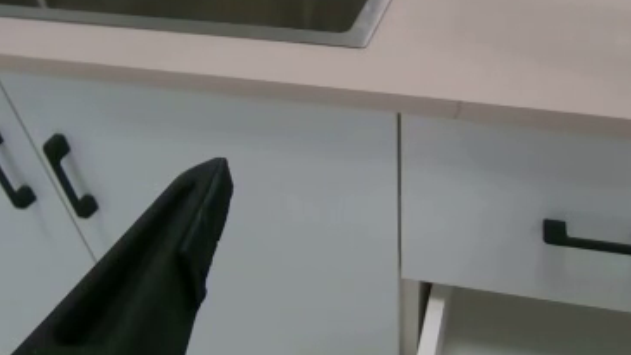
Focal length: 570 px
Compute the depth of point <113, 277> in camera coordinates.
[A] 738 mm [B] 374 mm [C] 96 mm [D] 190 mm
[C] 96 mm
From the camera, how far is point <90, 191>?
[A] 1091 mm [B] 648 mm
[B] 648 mm
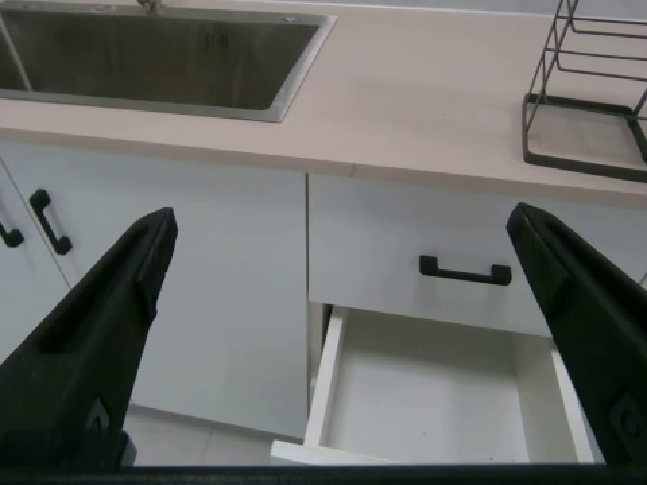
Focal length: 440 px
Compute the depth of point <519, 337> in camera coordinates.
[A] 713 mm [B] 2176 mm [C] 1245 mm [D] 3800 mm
[A] 713 mm
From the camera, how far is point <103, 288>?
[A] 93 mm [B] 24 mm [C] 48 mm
[A] 93 mm
